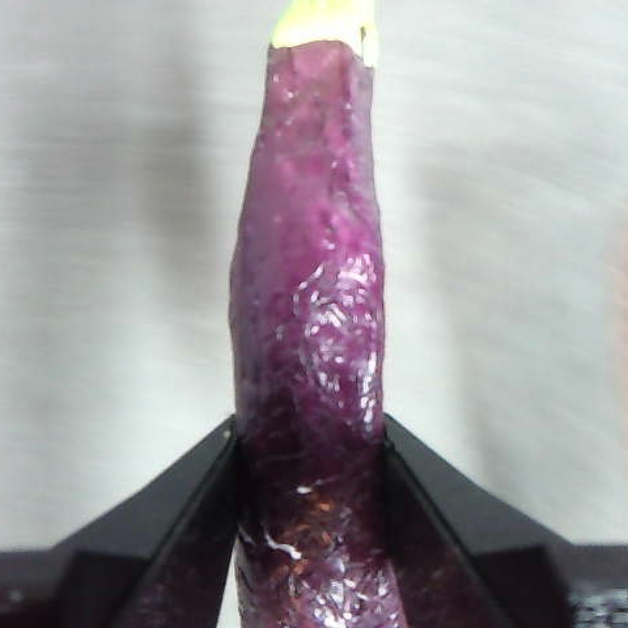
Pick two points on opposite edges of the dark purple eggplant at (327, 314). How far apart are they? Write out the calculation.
True size ≈ 2.9 cm
Edge pixels: (230, 320), (383, 312)
Size in the image = √((383 − 230)² + (320 − 312)²) = 153 px
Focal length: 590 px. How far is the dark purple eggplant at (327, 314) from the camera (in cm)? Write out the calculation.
Distance = focal length × true size / size in the image = 590 × 2.9 / 153 = 11.2 cm
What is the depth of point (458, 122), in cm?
46.0
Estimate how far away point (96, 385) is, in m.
0.325
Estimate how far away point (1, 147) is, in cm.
33.4
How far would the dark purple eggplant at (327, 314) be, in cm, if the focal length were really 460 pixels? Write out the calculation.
Distance = focal length × true size / size in the image = 460 × 2.9 / 153 = 8.7 cm
